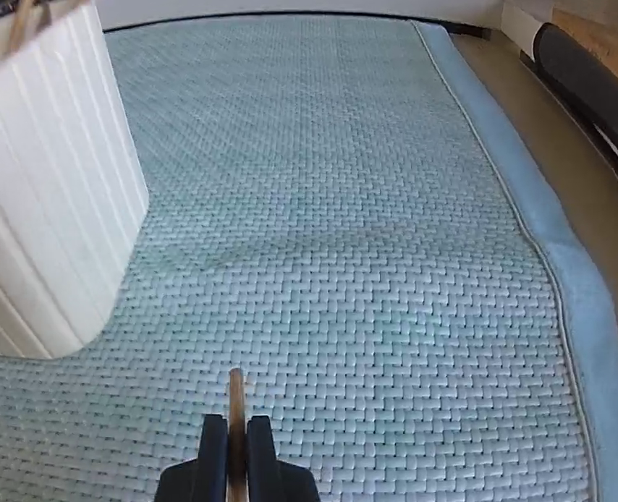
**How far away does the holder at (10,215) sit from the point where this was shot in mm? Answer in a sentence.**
It's 121 mm away.

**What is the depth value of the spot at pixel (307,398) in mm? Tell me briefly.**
Maybe 165 mm.

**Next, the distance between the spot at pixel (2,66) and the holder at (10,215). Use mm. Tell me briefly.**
roughly 49 mm

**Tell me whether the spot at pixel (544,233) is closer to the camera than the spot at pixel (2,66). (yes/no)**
No.

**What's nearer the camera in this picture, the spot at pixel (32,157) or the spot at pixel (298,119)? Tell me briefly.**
The spot at pixel (32,157), it seems.

